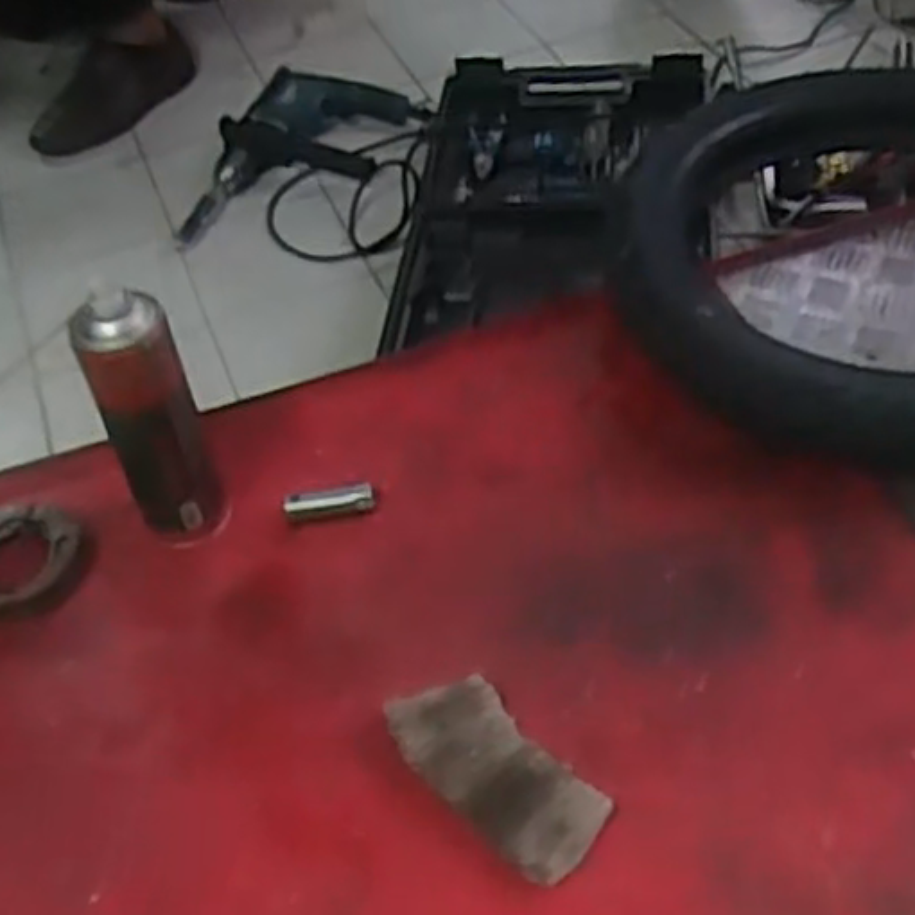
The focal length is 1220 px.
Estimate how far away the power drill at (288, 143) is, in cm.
160.5
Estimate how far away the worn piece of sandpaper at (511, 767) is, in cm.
77.1
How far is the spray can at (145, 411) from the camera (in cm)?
85.9
